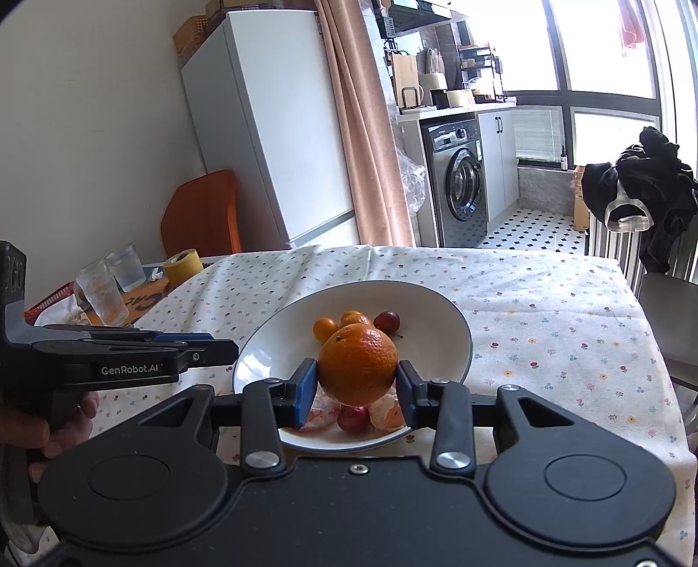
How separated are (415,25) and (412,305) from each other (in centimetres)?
234.1

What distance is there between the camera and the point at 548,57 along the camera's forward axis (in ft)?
5.62

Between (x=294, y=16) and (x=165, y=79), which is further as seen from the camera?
(x=165, y=79)

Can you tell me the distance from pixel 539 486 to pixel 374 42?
142.4 cm

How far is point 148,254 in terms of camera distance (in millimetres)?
1210

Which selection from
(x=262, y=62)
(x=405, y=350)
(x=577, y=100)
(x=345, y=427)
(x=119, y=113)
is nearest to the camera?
(x=345, y=427)

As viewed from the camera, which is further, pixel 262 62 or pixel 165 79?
pixel 165 79

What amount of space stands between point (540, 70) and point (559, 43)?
31.6 centimetres

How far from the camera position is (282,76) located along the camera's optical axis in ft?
2.99

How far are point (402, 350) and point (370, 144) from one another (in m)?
1.08

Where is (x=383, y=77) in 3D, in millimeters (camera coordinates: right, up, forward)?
(102, 858, 1126)

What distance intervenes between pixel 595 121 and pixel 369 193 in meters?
2.03

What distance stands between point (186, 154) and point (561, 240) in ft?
7.31

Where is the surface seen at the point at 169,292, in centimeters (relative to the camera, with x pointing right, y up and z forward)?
(-37.4, -0.8, 56.7)

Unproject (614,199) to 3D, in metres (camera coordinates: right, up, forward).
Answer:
(0.805, 0.277, 0.759)

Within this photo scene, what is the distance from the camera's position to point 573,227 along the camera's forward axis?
6.343 ft

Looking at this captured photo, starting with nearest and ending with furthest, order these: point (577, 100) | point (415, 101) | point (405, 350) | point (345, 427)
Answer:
1. point (345, 427)
2. point (405, 350)
3. point (415, 101)
4. point (577, 100)

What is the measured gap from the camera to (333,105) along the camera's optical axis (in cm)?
108.8

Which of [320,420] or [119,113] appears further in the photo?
[119,113]

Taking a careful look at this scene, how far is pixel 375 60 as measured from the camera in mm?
1043

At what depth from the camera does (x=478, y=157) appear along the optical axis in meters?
1.83

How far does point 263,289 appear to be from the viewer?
0.48m

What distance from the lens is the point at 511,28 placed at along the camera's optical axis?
1768 mm
